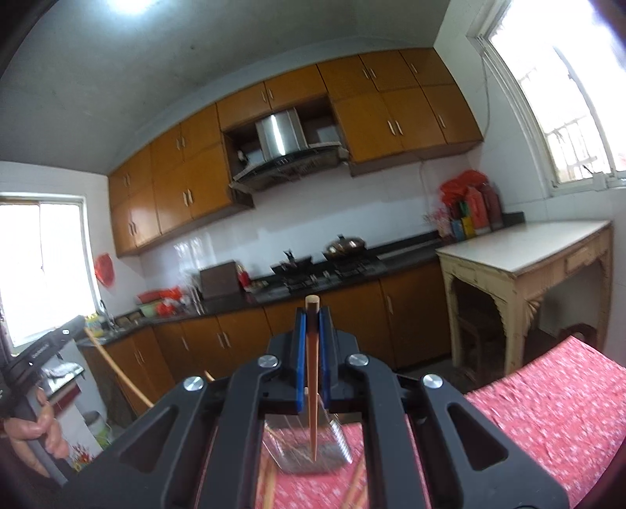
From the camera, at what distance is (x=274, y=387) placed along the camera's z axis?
0.070 metres

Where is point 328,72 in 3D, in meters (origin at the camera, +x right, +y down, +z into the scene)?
(0.125, -1.406, 1.453)

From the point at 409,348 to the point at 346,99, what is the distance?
5.773 feet

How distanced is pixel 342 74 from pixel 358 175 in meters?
0.839

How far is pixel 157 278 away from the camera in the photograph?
88.63 inches

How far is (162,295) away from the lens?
6.606ft

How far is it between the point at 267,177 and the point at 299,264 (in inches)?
26.62

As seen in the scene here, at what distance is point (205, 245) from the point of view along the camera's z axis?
6.927 feet

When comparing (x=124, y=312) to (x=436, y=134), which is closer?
(x=436, y=134)

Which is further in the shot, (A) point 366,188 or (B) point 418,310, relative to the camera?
(A) point 366,188

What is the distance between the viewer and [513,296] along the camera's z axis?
53.2 cm

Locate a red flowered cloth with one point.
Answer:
[548,399]

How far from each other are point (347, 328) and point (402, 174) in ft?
4.213

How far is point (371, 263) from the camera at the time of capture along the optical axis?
1669 millimetres

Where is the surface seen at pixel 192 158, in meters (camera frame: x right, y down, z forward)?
(-0.971, -0.789, 1.671)

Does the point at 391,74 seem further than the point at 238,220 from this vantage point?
No

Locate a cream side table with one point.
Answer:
[524,255]

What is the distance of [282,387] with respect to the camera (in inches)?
2.77

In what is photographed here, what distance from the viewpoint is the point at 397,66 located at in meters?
1.367
